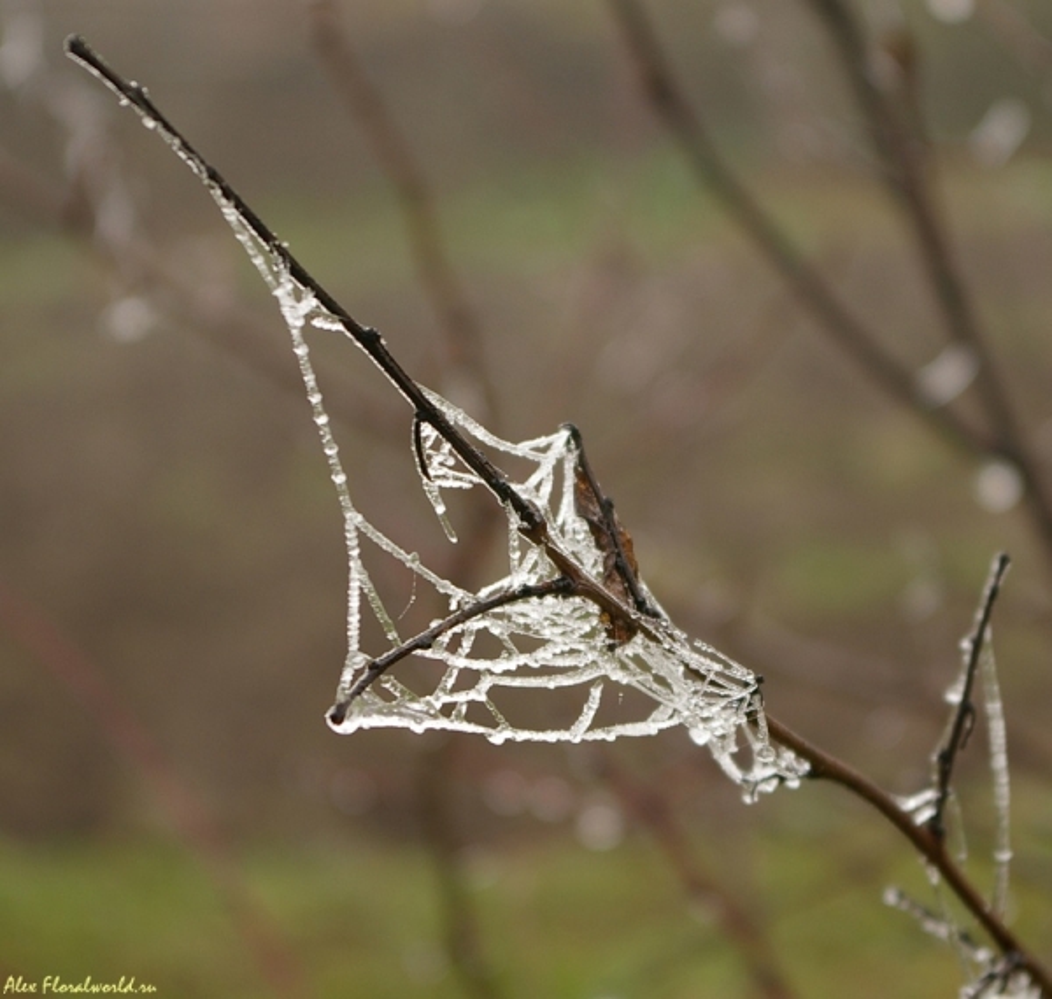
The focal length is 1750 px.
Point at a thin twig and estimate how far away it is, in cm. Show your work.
Pixel: (963, 700)
Edge pixels: (931, 829), (1002, 552)
Span in the image = √((1002 − 931)² + (829 − 552)²) = 286 px
True span ≈ 3.6 cm
Depth = focal length × true span / span in the image = 1750 × 3.6 / 286 = 22.0 cm
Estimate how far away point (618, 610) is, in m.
0.201
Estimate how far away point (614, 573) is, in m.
0.205
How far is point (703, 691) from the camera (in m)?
0.218
